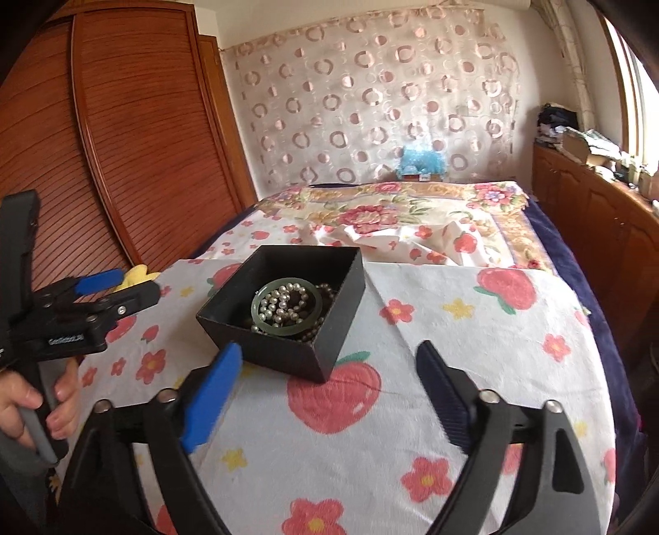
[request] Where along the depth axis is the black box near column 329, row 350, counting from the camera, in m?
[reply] 0.199
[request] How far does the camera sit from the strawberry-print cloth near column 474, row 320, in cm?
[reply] 21.8
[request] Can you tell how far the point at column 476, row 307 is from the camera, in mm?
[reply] 230
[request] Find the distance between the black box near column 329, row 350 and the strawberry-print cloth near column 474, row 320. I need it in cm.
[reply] 14.5
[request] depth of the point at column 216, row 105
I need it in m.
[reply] 1.041
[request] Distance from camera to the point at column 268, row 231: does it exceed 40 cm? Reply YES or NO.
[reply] YES.
